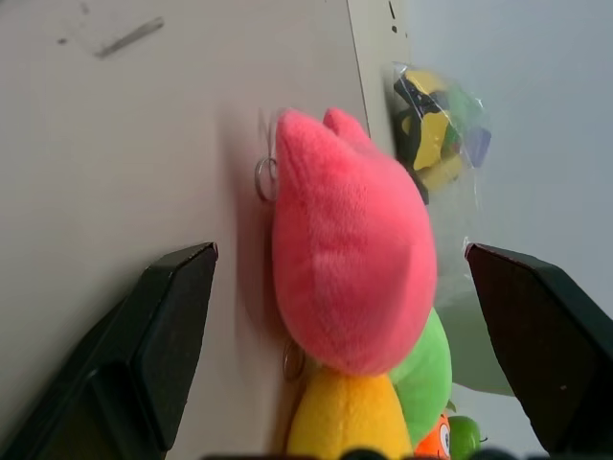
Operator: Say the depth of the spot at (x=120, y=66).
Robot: 3.5 in
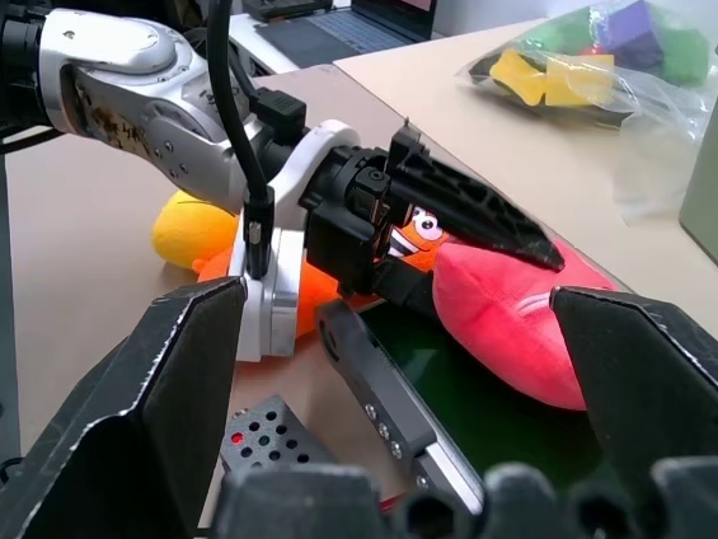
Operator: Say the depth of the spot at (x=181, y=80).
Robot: 9.1 in
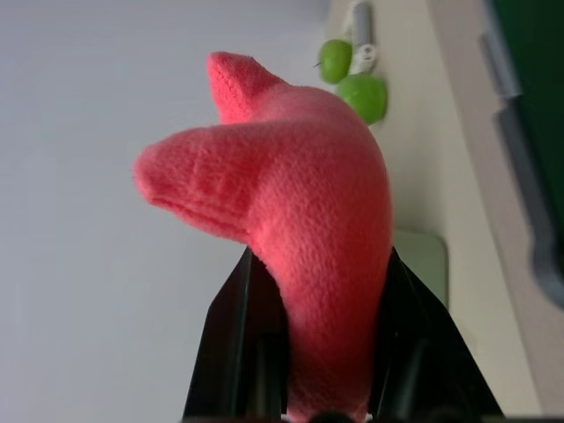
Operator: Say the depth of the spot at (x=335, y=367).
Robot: 2.5 in
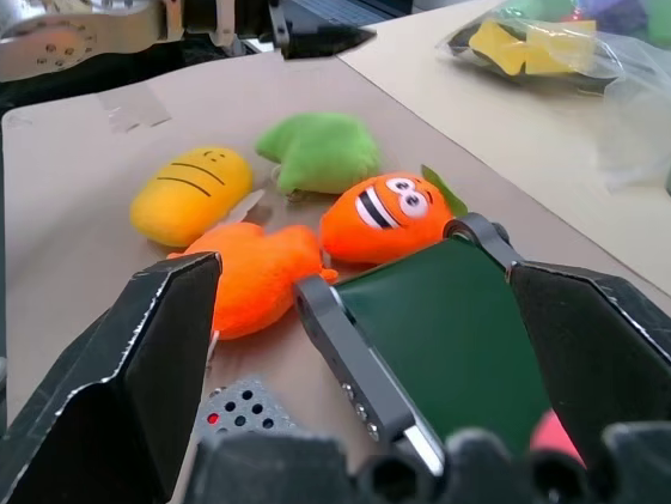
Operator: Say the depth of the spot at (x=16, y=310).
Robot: 12.4 in
